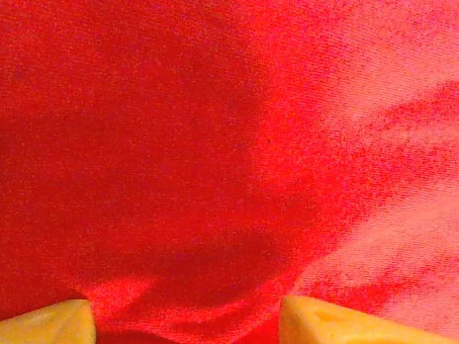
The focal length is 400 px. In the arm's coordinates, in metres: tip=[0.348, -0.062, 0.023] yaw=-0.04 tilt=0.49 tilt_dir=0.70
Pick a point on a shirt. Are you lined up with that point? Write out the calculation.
Shirt: pixel (174, 130)
Where the gripper would land: (181, 310)
Gap right in the picture ≈ -0.001 m
Gap up in the picture ≈ 0.043 m
Picture right, in the arm's axes = (cos(yaw), sin(yaw)) = (cos(-0.04), sin(-0.04)) = (0.999, -0.040)
Picture up, in the arm's axes = (-sin(yaw), cos(yaw)) = (0.040, 0.999)
Move = gap right × picture right + gap up × picture up = -0.001 × (0.999, -0.040) + 0.043 × (0.040, 0.999) = (0.001, 0.043) m
Target = tip + move = (0.348, -0.062) + (0.001, 0.043) = (0.349, -0.019) m
Distance to move = √(0.001² + 0.043²) = 0.043 m
Lined up (within 0.02 m)? 0.043 ≥ 0.02, so no
